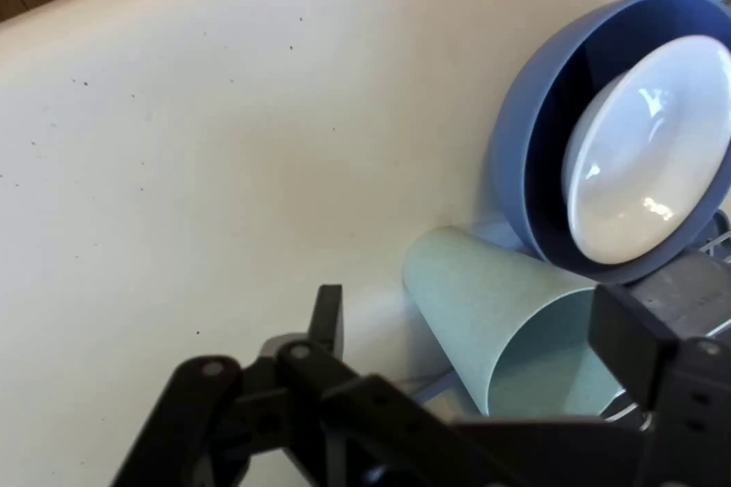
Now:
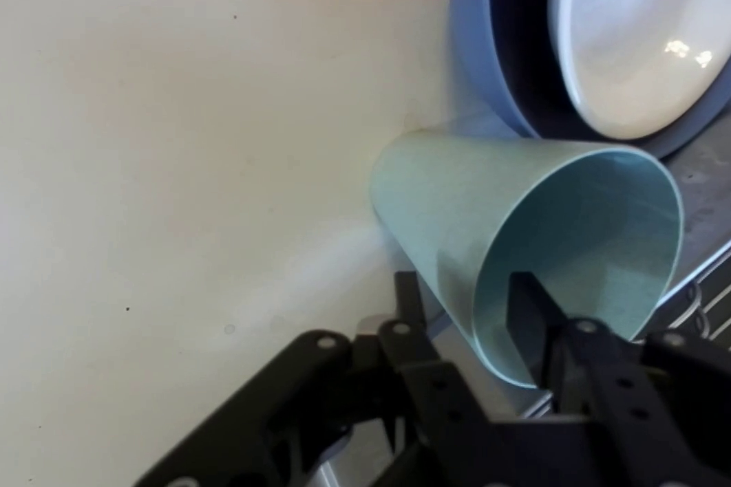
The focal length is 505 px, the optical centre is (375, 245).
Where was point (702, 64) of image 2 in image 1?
[665, 218]
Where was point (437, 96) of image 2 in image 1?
[466, 203]
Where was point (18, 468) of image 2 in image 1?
[76, 452]
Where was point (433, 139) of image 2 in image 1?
[463, 240]
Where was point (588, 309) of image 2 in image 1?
[564, 392]
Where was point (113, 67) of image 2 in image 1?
[240, 153]
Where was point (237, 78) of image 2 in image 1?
[325, 171]
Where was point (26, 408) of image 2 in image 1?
[98, 402]
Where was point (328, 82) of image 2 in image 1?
[389, 183]
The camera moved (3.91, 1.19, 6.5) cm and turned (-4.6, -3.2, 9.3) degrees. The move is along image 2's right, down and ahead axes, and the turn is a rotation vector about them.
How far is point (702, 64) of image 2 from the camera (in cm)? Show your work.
Match in image 1: (665, 218)
Lens distortion: small
Without the rotation = (665, 218) rotated by (4.6, 3.2, -9.3) degrees = (695, 124)
Parallax in y = 124 - 64 = 60 px
Pixels from centre = 124 - 245 = -121 px
Depth = (focal length · move down - pixels from centre · move ahead) / parallax = (505 · 1.19 - (-121) · 6.5) / 60 = (600.95 - (-786.5)) / 60 = 1387.45 / 60 = 23.1 cm
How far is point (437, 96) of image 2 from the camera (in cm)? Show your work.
Match in image 1: (466, 203)
Lens distortion: small
Without the rotation = (466, 203) rotated by (4.6, 3.2, -9.3) degrees = (485, 144)
Parallax in x = 485 - 437 = 48 px
Pixels from centre = 485 - 375 = 110 px
Depth = (focal length · move right - pixels from centre · move ahead) / parallax = (505 · 3.91 - 110 · 6.5) / 48 = (1974.55 - 715) / 48 = 1259.55 / 48 = 26.2 cm
